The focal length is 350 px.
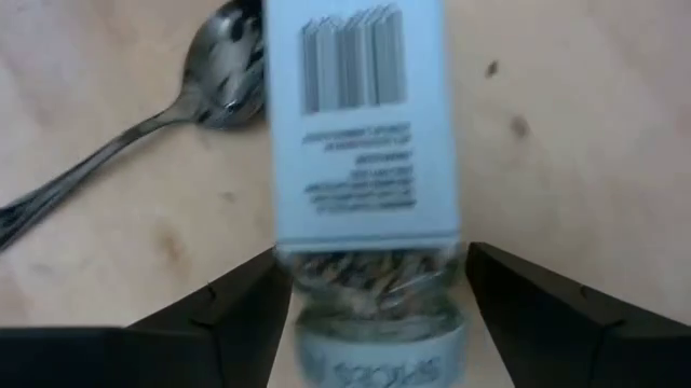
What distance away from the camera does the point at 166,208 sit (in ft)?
0.411

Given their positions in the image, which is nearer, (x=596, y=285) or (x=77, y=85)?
(x=596, y=285)

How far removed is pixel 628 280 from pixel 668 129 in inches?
1.76

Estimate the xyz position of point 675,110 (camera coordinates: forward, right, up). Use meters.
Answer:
(0.098, 0.093, 0.024)

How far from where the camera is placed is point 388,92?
0.071 m

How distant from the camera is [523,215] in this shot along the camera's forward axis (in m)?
0.104

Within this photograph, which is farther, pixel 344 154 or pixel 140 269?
pixel 140 269

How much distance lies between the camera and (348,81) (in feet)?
0.238

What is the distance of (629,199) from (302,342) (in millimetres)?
99

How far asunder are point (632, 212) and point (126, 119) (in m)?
0.171

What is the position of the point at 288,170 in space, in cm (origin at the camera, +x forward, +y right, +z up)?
(7.4, -1.3, 0.5)

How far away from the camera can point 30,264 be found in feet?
0.442

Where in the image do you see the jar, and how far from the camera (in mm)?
(362, 128), 71 mm

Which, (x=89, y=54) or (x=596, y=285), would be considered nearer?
(x=596, y=285)

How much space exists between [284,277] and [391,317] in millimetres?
30

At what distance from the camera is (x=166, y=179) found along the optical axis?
4.95 inches

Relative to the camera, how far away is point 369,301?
0.255 ft

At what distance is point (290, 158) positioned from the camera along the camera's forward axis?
0.074m
